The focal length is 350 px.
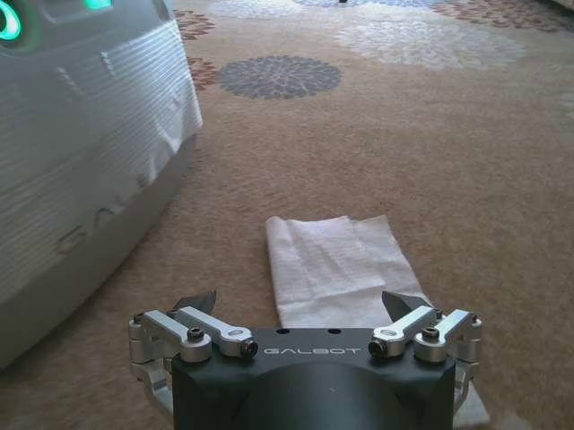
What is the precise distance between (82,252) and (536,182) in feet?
1.507

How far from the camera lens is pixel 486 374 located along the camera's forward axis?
22.7 centimetres

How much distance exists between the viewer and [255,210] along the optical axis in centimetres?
35.8

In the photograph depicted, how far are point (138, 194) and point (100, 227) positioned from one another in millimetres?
43

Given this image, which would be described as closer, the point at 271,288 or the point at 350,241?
the point at 271,288

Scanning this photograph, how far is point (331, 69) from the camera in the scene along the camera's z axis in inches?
27.54

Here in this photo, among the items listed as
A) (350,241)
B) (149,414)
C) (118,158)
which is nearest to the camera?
(149,414)

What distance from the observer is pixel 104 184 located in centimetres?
23.6

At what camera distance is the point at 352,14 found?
113.7 cm

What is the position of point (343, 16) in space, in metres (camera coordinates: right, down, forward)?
(0.195, -0.643, 1.112)

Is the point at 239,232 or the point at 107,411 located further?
the point at 239,232

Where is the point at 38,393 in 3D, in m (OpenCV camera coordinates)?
(-0.153, 0.111, 0.218)

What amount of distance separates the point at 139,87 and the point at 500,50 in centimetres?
88.8

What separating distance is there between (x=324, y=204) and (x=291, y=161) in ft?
0.301

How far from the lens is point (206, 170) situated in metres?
0.416

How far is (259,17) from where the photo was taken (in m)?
1.101

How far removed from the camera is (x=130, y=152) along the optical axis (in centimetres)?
25.7

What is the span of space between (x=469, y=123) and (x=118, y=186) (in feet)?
1.608

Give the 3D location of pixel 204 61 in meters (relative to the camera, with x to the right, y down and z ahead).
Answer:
(-0.166, -0.333, 0.744)

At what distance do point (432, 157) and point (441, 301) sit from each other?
229 millimetres

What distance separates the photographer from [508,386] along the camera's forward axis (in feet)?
0.725

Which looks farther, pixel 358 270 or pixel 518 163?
pixel 518 163

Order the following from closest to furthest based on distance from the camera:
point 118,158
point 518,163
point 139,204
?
1. point 118,158
2. point 139,204
3. point 518,163
